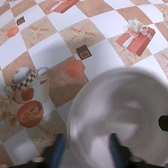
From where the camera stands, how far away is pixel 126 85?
130 millimetres

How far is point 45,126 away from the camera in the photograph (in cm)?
16.6

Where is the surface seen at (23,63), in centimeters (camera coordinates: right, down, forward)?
(-10.7, -4.1, 19.2)

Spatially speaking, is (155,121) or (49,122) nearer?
(155,121)

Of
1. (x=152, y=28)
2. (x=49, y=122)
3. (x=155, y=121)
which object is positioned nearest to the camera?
(x=155, y=121)

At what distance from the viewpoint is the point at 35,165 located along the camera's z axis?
0.199 ft

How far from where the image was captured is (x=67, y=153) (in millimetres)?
155

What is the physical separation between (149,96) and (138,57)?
8.9 centimetres

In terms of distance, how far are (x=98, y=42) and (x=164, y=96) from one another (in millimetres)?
134

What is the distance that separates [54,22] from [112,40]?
0.117m

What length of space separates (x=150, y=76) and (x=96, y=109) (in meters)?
0.071

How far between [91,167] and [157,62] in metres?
0.199

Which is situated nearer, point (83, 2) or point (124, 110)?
point (124, 110)

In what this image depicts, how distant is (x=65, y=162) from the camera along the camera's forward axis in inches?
5.97

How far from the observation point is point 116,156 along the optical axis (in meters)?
0.076

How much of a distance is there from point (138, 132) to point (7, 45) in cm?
28.2

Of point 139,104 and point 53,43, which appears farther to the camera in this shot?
point 53,43

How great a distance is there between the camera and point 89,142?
0.390 ft

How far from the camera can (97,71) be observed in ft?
0.600

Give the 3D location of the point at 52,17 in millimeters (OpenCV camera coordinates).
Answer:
(-64, -140, 213)

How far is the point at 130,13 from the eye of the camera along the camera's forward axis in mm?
212

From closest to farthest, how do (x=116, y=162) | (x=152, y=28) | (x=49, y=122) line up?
(x=116, y=162)
(x=49, y=122)
(x=152, y=28)

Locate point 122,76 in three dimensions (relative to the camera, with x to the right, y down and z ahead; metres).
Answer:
(0.041, -0.009, 0.122)
